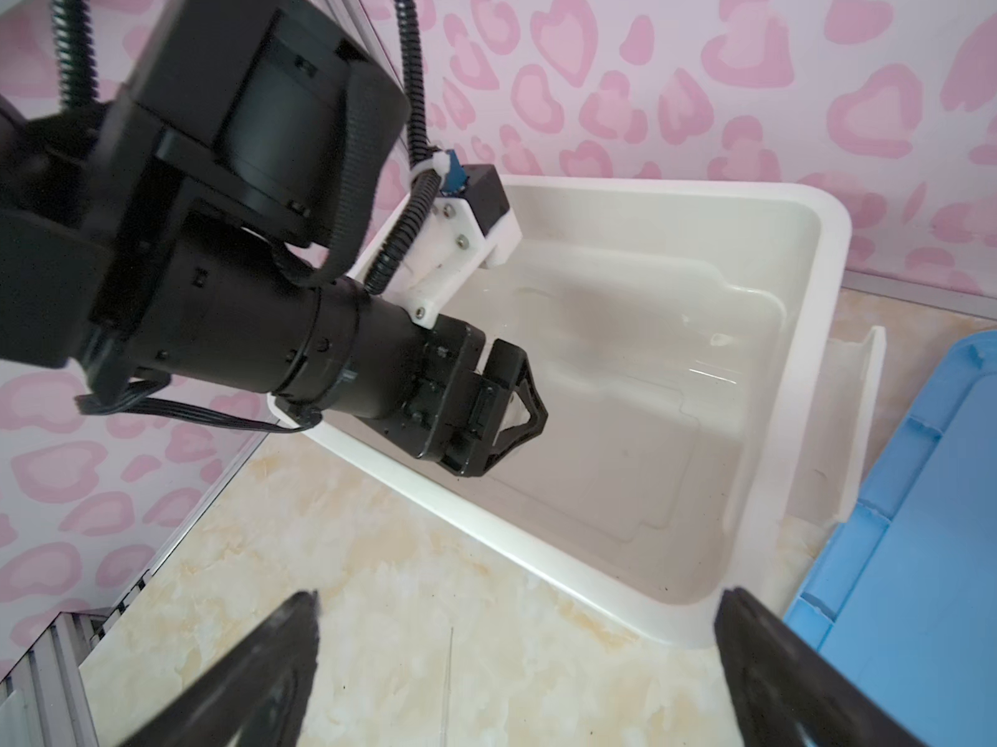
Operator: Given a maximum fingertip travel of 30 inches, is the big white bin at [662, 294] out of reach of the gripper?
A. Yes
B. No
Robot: B
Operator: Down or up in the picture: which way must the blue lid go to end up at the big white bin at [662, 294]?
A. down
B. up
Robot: B
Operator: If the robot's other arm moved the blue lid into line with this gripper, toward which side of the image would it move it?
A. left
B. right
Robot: A
